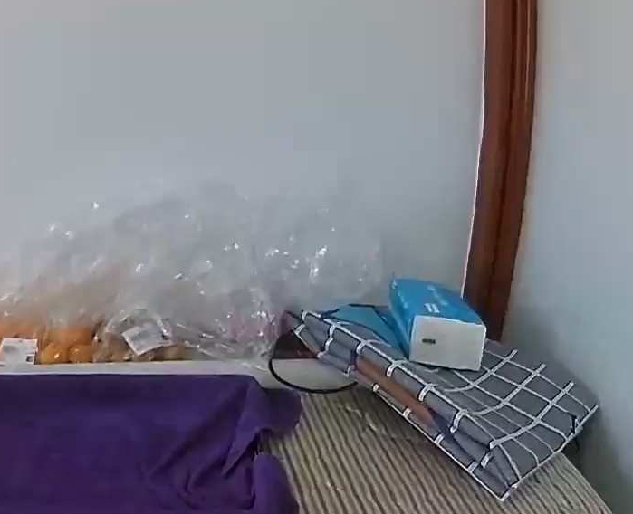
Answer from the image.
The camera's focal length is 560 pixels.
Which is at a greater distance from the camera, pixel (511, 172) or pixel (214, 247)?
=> pixel (511, 172)
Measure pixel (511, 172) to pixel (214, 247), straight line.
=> approximately 425mm
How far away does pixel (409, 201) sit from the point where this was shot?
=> approximately 776mm
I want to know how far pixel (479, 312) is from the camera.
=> approximately 819mm
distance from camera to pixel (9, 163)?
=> approximately 613mm
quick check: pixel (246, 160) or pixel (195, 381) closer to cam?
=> pixel (195, 381)
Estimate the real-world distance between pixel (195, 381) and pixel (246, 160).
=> approximately 297mm
